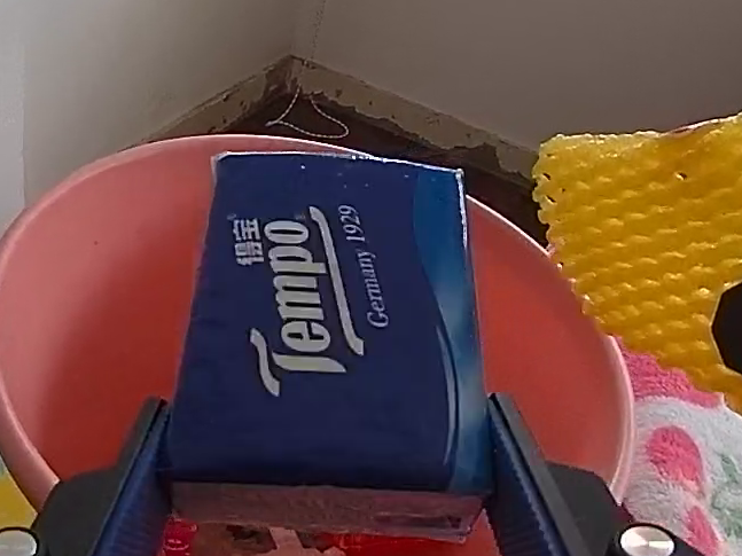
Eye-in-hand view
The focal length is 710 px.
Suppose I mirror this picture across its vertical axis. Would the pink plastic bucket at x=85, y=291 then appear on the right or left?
right
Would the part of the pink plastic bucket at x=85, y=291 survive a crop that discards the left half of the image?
no
